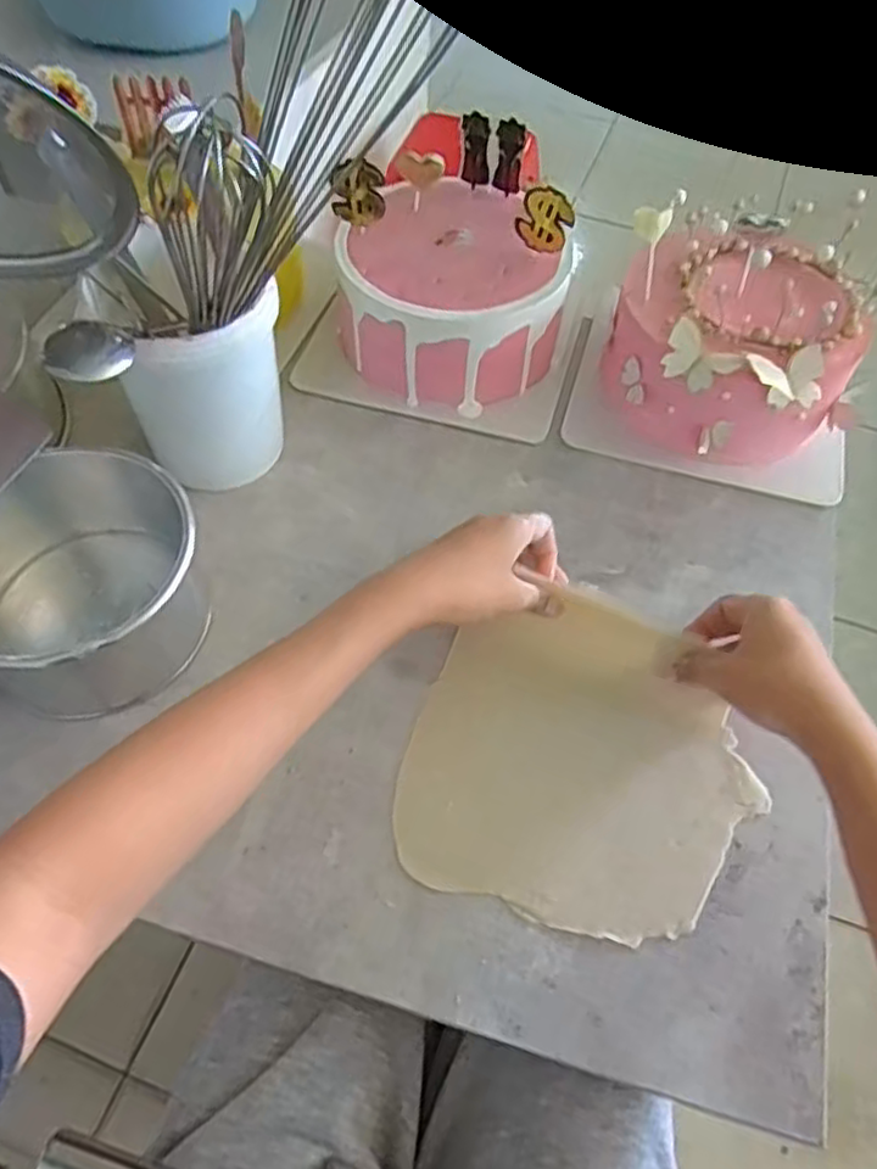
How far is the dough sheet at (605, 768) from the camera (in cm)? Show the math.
Edges: (443, 660), (768, 811)
True size: about 20.8 cm
Size in pixels = sqrt((768 - 443)^2 + (811 - 660)^2) = 358 px
Focal length: about 780 px
Depth = focal length * true size / size in pixels = 780 * 20.8 / 358 = 45.3 cm
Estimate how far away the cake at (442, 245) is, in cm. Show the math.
Edges: (469, 112), (467, 419)
True size: about 23.8 cm
Size in pixels = sqrt((469 - 467)^2 + (419 - 112)^2) = 307 px
Depth = focal length * true size / size in pixels = 780 * 23.8 / 307 = 60.5 cm
